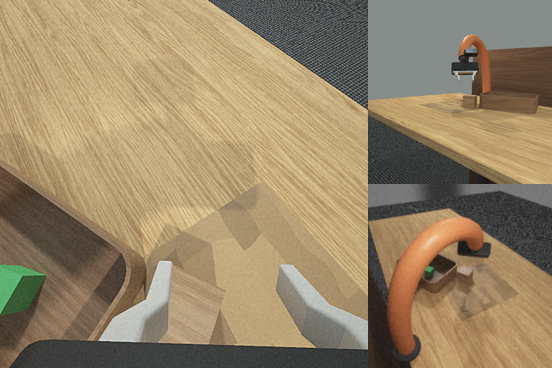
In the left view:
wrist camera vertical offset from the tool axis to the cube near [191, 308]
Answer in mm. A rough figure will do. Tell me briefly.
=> Go 67 millimeters down.
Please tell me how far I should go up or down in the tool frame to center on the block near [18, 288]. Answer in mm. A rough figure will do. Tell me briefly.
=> Jog 72 millimeters down.
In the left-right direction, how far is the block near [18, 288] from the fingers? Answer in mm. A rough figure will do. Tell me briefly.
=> For the block near [18, 288]: 195 millimeters to the left.
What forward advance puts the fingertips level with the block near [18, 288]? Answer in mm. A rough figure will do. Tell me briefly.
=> Looks like 70 millimeters.
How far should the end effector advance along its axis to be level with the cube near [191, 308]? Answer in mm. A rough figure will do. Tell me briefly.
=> That'd be 42 millimeters.
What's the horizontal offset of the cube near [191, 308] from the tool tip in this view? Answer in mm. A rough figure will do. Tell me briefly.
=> 17 millimeters to the left, more or less.
